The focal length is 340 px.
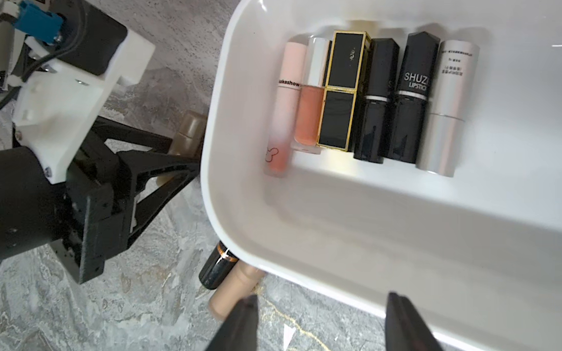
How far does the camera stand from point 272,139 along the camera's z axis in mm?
247

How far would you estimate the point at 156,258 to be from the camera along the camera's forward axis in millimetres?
334

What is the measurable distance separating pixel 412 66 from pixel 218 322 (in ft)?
0.78

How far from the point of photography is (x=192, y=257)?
12.35 inches

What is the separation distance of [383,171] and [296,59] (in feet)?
0.32

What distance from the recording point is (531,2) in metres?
0.15

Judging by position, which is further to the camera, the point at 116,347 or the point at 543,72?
the point at 116,347

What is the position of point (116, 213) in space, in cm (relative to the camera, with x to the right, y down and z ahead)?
(-9.4, 1.8, 21.8)

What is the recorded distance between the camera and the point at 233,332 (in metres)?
0.08

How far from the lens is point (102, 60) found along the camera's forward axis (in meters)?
0.19

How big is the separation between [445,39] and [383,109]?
58mm

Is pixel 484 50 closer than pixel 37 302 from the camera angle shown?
Yes

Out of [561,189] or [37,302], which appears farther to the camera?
[37,302]

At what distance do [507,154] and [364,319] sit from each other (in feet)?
0.45

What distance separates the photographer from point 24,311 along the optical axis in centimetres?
43.1

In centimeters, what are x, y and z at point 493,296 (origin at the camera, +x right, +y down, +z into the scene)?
(11.5, 6.0, 17.8)

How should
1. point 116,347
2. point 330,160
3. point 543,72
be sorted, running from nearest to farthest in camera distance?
point 543,72 → point 330,160 → point 116,347

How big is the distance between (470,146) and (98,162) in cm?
22.1

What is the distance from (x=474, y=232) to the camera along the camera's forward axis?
0.646ft

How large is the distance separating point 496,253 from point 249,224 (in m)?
0.15

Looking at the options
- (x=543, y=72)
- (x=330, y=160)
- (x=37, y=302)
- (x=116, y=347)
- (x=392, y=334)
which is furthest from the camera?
(x=37, y=302)

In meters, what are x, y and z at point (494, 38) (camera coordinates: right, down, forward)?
(0.128, -0.077, 0.180)

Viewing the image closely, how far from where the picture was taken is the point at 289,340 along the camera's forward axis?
269 mm
